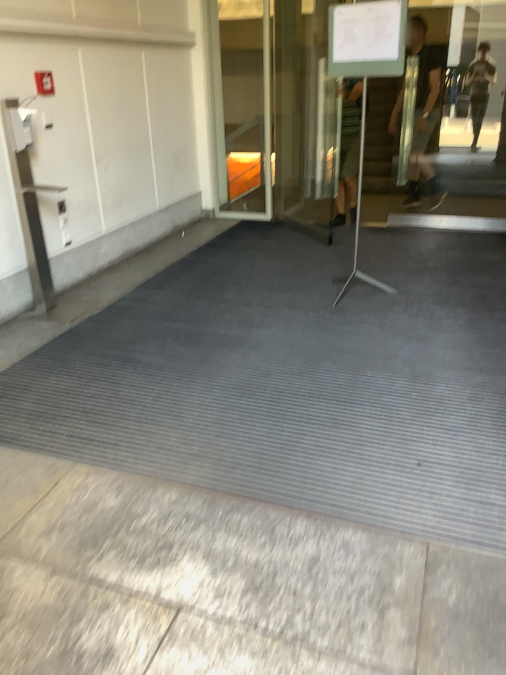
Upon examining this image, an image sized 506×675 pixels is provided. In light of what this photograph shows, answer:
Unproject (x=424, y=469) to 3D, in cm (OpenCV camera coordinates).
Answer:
(68, 55, 220)

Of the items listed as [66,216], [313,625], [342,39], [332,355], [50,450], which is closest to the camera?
[313,625]

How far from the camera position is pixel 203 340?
3330 millimetres

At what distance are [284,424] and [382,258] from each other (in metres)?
2.50

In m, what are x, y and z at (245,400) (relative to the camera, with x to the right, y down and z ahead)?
(-0.03, 0.34, 2.71)

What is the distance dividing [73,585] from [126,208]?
3651 millimetres

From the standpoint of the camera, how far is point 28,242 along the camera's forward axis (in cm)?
364

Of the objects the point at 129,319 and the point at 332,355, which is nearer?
the point at 332,355

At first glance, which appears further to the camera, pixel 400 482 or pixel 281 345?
pixel 281 345

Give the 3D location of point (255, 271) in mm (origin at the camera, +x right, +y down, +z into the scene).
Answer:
(29, -461, 4406)

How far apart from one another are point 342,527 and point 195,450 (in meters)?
0.71

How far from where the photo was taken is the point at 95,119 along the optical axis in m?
4.30

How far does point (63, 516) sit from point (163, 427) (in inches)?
24.6

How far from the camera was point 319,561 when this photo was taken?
179cm

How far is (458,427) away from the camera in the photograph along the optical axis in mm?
2441

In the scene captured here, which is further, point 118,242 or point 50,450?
point 118,242

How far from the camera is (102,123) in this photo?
14.4 feet

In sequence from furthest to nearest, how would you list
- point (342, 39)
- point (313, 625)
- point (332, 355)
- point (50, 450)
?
point (342, 39) > point (332, 355) > point (50, 450) > point (313, 625)

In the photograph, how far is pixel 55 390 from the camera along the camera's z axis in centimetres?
284

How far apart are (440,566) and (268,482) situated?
2.19ft

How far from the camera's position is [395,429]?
8.07 ft

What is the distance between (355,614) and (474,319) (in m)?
2.31

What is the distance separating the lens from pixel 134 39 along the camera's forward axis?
460 centimetres
